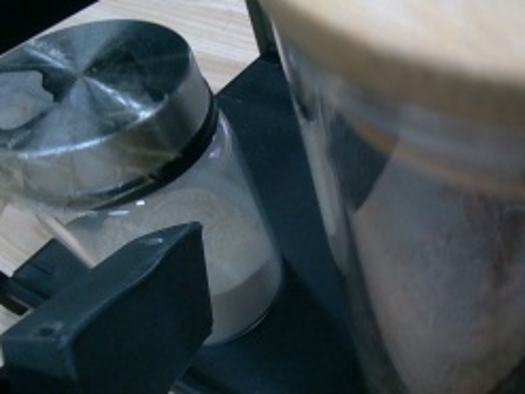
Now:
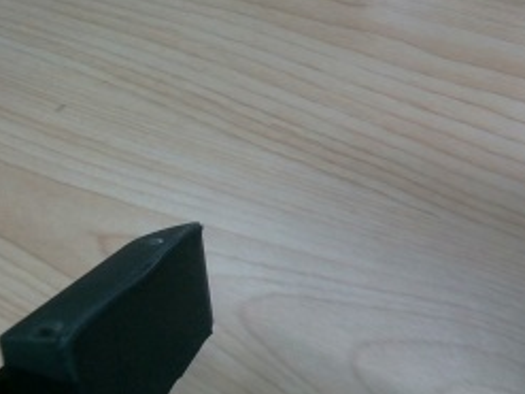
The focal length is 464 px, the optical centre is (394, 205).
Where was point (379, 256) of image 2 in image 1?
out of view
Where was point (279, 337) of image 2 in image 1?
out of view
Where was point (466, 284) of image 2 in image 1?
out of view
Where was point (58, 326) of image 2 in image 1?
on the gripper
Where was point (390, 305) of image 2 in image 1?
out of view
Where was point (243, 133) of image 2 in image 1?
out of view
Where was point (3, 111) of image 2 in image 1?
out of view
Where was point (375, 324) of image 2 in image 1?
out of view
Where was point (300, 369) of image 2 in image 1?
out of view
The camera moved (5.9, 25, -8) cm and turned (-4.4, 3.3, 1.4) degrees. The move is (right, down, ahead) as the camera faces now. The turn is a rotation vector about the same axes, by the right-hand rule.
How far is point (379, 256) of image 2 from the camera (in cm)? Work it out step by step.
Match in image 1: out of view, so can't triangulate
Depth by eye ≈ 12.2 cm
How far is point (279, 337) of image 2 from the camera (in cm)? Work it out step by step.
Match in image 1: out of view, so can't triangulate
Depth by eye ≈ 11.0 cm
